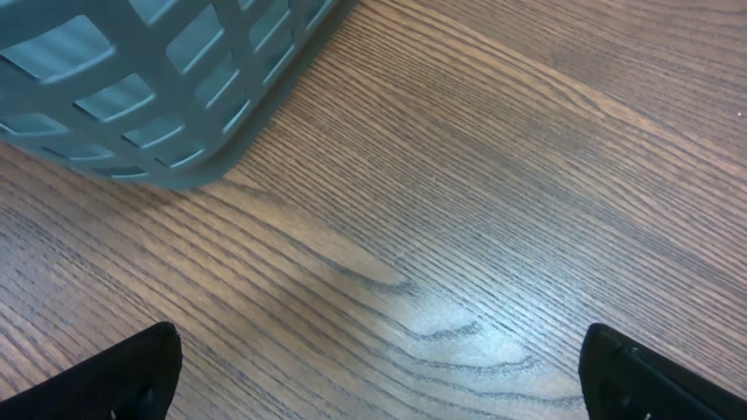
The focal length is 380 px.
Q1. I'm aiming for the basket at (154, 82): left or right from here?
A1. left

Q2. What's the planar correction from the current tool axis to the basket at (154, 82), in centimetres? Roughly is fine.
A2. left by 7 centimetres, then up by 6 centimetres

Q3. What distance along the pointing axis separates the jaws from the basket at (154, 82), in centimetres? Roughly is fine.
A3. 5 centimetres

